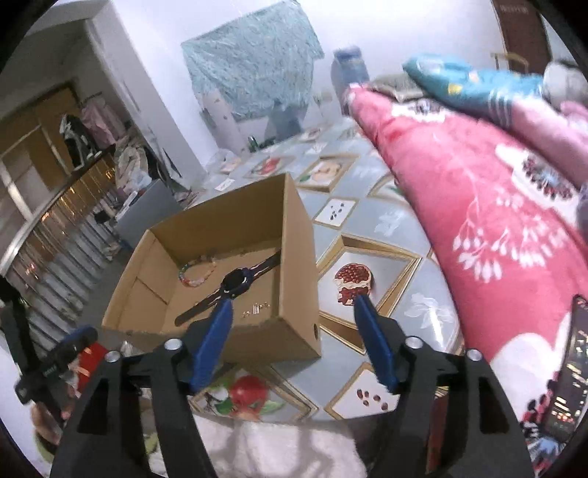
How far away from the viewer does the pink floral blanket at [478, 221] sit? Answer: Roughly 21.5 cm from the viewpoint.
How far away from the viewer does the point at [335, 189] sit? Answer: Roughly 41.5 cm from the viewpoint.
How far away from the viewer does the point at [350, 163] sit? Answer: Roughly 44.6 cm from the viewpoint.
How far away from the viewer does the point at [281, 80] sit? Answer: Roughly 179.0 cm from the viewpoint.
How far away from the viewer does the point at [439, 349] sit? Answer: Roughly 16.7 cm from the viewpoint.
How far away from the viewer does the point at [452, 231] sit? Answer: Roughly 23.5 cm from the viewpoint.
